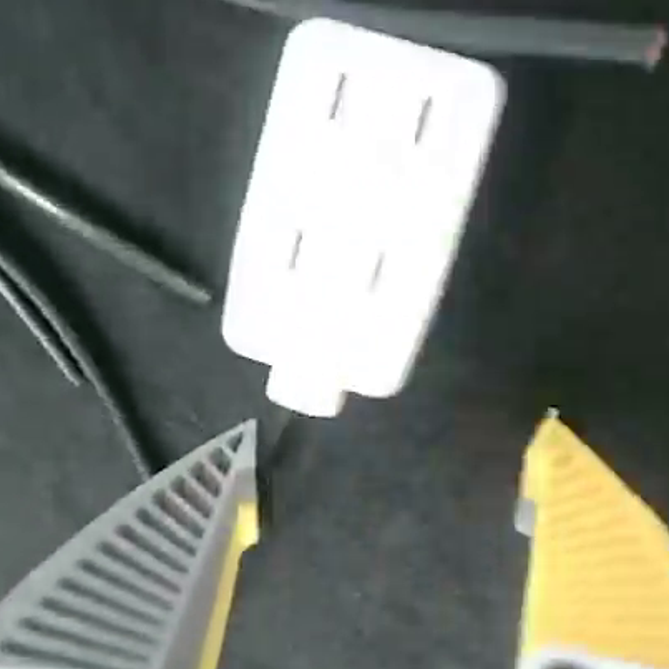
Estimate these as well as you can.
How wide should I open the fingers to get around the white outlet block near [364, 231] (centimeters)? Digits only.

3.5

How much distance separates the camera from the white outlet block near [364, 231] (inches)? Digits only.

4.7

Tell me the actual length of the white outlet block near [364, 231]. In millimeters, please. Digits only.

61

